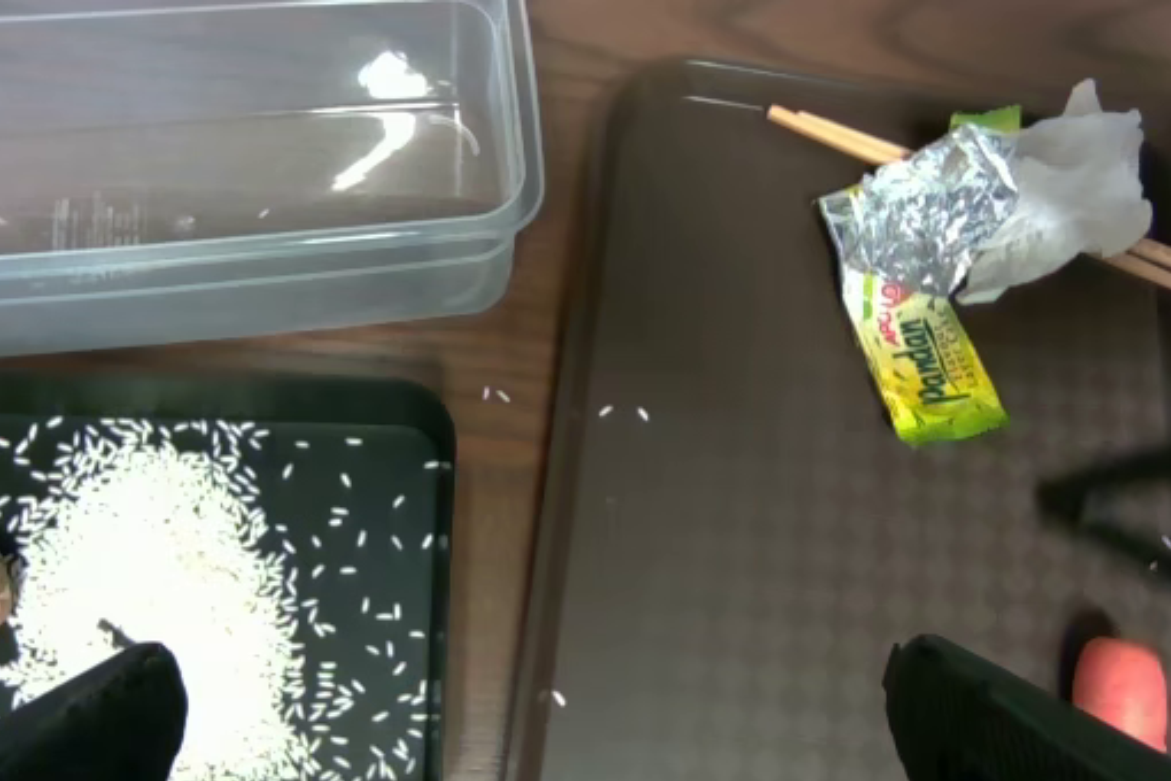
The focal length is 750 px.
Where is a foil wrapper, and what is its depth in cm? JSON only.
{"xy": [912, 219], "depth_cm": 33.1}
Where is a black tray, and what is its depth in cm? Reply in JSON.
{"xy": [320, 412], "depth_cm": 32.7}
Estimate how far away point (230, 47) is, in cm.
32.2
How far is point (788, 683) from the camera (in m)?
0.310
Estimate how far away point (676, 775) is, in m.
0.299
